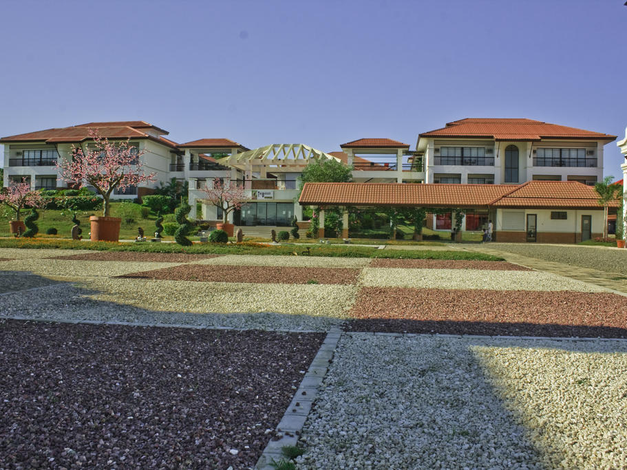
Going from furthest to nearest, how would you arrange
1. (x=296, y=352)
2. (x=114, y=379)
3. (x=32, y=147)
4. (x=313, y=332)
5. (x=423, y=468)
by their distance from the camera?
1. (x=32, y=147)
2. (x=313, y=332)
3. (x=296, y=352)
4. (x=114, y=379)
5. (x=423, y=468)

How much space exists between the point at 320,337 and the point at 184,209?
103ft

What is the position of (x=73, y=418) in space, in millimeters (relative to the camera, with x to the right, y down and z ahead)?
(-1557, 1190, 3132)

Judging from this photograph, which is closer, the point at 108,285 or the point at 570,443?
the point at 570,443

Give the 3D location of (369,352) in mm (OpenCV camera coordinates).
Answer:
(558, 1178, 4820)

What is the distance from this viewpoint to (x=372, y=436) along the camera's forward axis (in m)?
2.99

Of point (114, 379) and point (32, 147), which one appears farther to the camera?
point (32, 147)

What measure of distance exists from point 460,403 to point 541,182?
36.8 meters

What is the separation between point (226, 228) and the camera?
1250 inches

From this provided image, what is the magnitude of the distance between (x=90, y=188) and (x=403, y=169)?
31.8 m

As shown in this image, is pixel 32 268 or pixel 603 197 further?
pixel 603 197

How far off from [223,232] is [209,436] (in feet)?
64.9

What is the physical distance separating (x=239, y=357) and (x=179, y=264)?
10150 millimetres

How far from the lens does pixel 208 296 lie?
8.30 m

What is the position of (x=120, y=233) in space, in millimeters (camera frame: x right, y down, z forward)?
(-12759, -91, 31899)

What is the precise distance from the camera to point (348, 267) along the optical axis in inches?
559

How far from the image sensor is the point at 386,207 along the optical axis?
3253 cm

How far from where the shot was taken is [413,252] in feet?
62.0

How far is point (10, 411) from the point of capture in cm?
320

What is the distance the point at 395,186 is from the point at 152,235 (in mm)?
17072

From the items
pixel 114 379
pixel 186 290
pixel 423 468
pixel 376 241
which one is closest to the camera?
pixel 423 468

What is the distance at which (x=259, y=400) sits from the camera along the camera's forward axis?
3.51m

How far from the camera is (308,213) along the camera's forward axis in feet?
109
